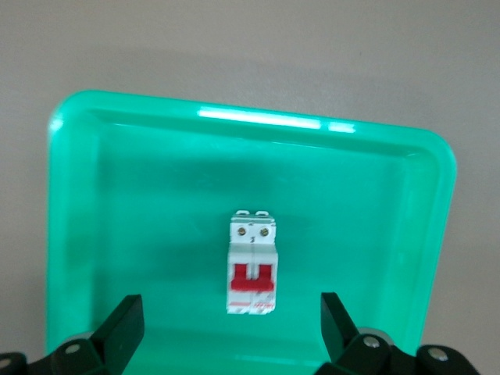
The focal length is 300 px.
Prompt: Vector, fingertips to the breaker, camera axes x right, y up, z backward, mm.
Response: (11, -2, -54)

